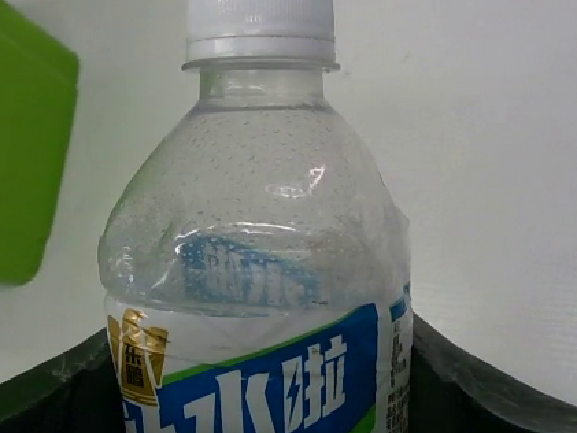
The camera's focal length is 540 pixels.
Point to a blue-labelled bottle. [262, 211]
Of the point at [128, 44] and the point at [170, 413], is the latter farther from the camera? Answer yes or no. No
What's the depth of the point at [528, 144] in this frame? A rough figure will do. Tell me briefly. 13 inches, roughly.
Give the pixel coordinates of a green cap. I can't find the green cap in this picture.
